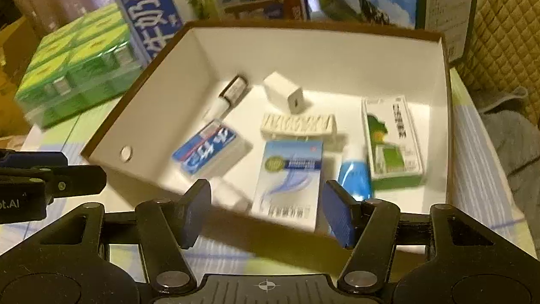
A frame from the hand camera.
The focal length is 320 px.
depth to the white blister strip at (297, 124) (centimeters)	36.2
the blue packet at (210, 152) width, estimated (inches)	3.1
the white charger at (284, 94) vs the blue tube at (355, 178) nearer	blue tube
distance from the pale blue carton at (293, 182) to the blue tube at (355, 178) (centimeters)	6.6
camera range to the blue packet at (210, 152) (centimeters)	37.5
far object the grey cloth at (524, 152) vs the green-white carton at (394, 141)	grey cloth
